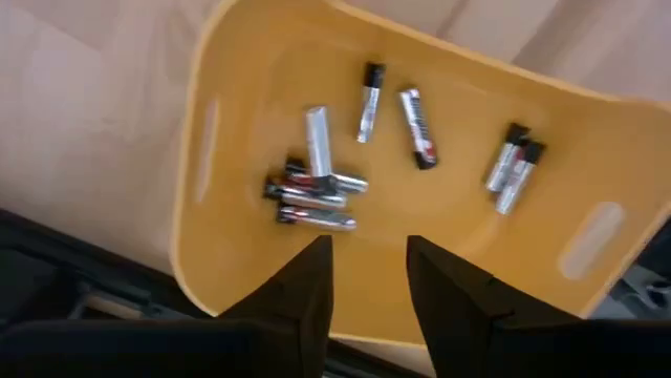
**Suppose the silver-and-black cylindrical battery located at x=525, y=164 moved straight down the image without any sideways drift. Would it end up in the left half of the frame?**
no

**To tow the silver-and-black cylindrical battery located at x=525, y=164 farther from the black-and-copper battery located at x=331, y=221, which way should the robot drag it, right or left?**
right

